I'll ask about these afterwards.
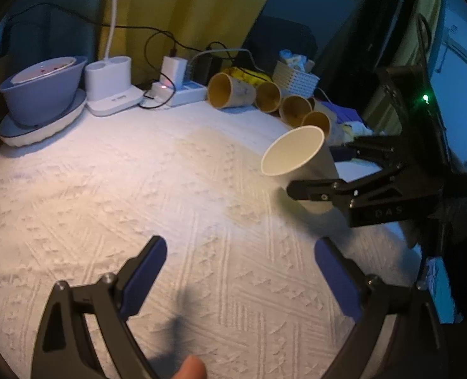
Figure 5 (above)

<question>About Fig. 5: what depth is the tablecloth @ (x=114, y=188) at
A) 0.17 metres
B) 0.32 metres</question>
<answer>A</answer>
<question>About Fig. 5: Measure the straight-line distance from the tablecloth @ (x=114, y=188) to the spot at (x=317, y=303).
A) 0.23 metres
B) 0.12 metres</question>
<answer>A</answer>
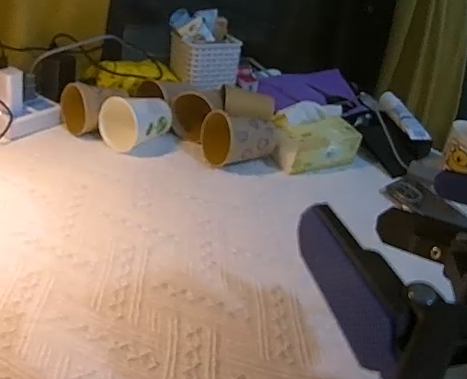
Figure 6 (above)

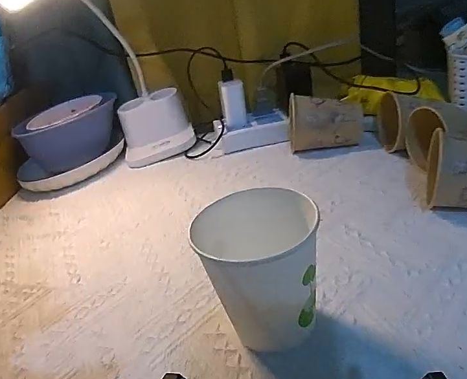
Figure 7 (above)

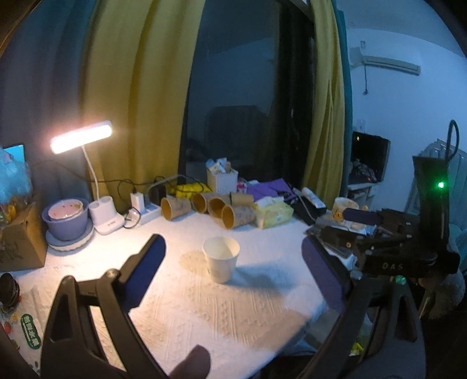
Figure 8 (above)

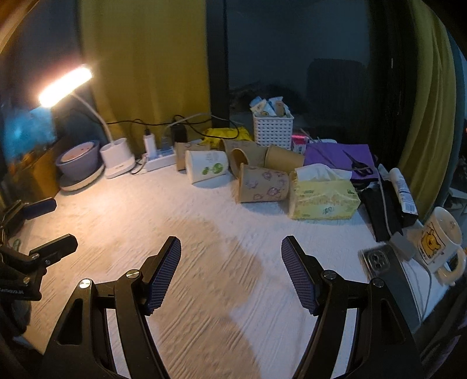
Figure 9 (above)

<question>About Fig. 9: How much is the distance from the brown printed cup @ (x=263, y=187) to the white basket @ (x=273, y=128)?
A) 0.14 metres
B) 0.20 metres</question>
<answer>B</answer>
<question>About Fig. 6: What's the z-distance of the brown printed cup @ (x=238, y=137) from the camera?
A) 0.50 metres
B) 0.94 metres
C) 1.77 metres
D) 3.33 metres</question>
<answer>A</answer>
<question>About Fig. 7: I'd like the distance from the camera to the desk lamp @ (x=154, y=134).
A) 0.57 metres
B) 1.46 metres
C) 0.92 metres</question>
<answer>A</answer>
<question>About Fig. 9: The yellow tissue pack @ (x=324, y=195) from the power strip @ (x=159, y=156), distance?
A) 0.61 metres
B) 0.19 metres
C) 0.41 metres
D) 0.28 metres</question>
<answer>C</answer>
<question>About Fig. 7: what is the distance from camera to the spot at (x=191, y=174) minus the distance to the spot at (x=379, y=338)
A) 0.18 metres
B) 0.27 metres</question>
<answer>B</answer>
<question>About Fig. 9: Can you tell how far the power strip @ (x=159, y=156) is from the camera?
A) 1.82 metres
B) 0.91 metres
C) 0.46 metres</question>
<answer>C</answer>
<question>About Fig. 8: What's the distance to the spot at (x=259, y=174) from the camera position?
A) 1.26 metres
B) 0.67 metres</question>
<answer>A</answer>
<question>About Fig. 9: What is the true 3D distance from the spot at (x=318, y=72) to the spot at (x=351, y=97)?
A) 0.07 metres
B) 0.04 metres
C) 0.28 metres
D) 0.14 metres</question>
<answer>C</answer>
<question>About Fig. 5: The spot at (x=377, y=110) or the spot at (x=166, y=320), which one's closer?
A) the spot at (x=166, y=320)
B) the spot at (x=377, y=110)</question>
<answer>A</answer>
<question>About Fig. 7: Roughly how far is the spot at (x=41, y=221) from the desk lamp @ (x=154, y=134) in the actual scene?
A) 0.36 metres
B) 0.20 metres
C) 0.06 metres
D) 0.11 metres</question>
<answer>B</answer>
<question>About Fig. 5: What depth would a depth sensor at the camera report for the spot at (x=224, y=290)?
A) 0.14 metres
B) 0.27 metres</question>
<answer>A</answer>
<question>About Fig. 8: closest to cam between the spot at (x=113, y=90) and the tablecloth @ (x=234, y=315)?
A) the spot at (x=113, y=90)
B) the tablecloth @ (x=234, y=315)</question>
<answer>B</answer>
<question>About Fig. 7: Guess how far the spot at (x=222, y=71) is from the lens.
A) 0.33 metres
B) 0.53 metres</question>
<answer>B</answer>
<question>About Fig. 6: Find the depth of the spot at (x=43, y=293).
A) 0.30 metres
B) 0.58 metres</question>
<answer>A</answer>
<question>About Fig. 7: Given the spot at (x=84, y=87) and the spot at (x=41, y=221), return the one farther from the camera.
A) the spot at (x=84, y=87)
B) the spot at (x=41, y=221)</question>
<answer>A</answer>
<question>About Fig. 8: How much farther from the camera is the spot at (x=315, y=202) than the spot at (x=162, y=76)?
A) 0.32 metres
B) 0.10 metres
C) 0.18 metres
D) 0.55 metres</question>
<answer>C</answer>
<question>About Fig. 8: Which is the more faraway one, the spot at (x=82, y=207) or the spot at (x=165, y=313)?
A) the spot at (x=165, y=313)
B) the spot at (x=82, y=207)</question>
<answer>B</answer>
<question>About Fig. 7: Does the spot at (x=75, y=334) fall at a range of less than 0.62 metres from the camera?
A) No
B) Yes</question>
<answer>B</answer>
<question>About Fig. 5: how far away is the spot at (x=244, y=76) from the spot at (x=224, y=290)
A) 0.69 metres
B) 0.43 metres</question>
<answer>B</answer>
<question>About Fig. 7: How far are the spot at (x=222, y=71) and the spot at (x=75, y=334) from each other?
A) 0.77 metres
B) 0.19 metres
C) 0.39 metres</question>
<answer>C</answer>
